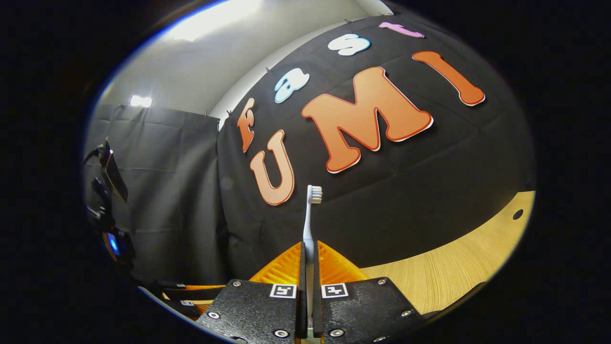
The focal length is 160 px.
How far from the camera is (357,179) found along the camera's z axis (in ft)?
1.411

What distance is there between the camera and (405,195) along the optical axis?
1.133 feet

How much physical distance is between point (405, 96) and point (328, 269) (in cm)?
49.3

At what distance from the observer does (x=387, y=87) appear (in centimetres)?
35.1

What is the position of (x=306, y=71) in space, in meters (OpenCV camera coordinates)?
(-0.006, -0.555, 0.561)

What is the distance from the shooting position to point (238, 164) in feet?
2.828

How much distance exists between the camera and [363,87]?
15.70 inches

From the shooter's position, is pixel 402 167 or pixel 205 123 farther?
pixel 205 123

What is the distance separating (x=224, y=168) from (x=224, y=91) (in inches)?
46.70

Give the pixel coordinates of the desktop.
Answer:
(453, 272)

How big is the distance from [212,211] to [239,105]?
86.4 centimetres

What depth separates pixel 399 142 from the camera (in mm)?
352

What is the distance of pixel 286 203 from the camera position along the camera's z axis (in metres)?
0.608

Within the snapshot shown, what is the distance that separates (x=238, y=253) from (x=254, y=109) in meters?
0.976

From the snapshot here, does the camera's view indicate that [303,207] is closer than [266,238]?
Yes

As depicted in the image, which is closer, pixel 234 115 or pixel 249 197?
pixel 249 197

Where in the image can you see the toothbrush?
(309,217)

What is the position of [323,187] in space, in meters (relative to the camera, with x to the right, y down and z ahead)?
(0.053, 0.041, 0.502)

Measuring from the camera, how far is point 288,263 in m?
0.102
